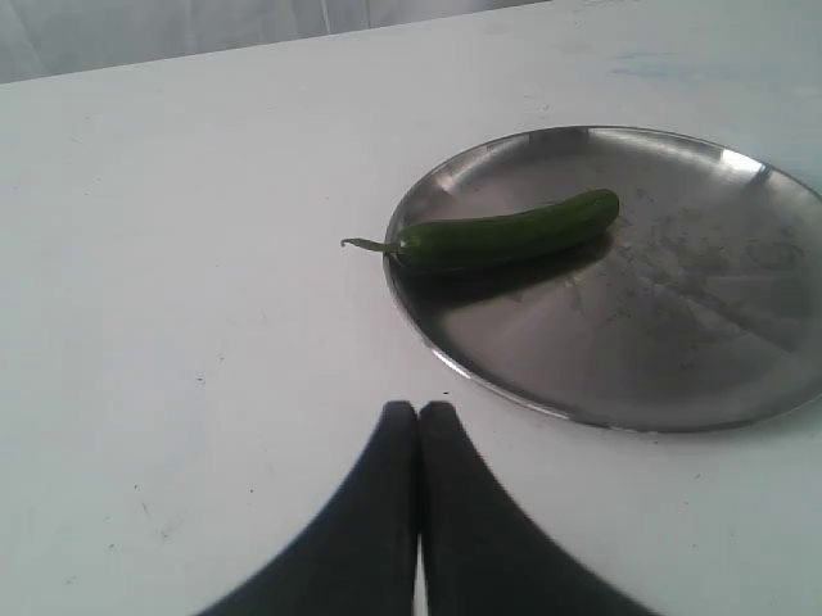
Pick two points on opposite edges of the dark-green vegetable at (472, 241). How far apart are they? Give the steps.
Real size ≈ 13.9 cm
Edges: (389, 258), (617, 214)
Size in pixels = √((617 − 389)² + (258 − 214)²) = 232 px
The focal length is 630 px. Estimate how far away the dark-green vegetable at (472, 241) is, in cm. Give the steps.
Depth = focal length × real size / size in pixels = 630 × 13.9 / 232 = 37.7 cm
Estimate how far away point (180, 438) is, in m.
0.29
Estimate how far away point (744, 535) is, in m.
0.24
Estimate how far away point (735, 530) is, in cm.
23.9
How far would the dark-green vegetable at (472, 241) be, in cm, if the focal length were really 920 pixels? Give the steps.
Depth = focal length × real size / size in pixels = 920 × 13.9 / 232 = 55.1 cm
